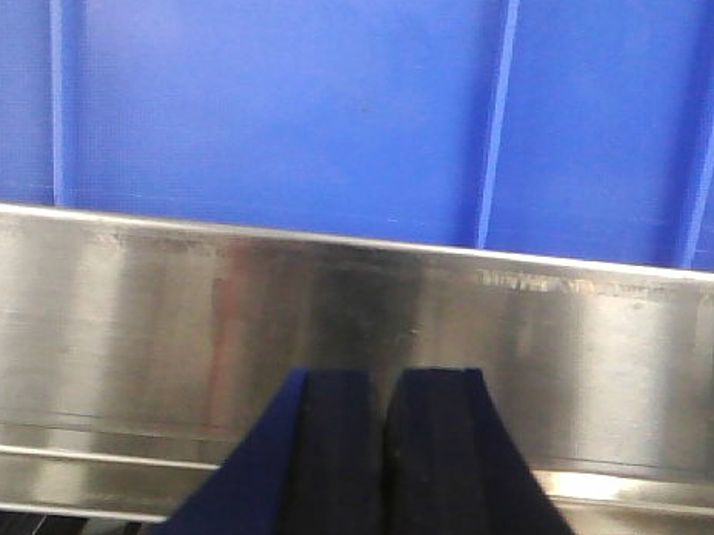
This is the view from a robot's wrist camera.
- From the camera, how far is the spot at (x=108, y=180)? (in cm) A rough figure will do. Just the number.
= 24
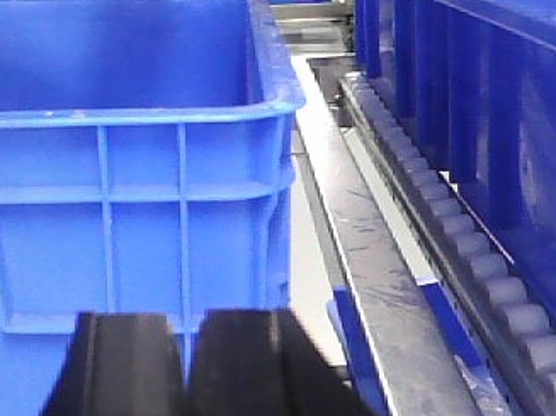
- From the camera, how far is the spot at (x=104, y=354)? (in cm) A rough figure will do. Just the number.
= 10
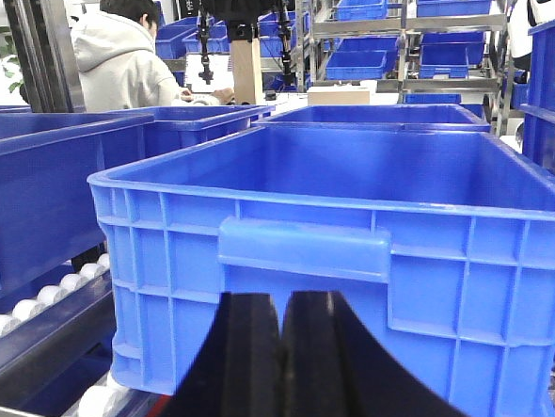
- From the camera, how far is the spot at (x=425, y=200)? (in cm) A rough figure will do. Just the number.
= 64
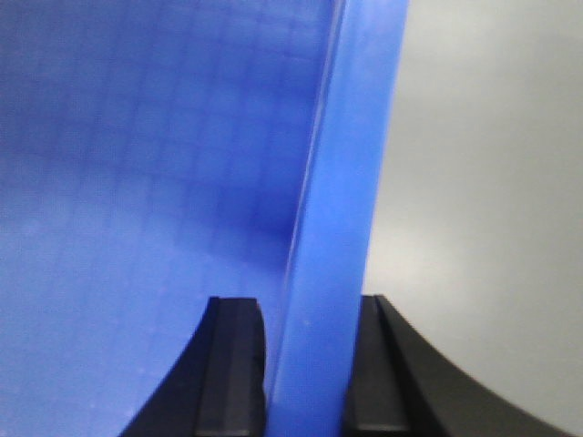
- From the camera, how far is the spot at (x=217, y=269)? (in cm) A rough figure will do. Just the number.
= 26
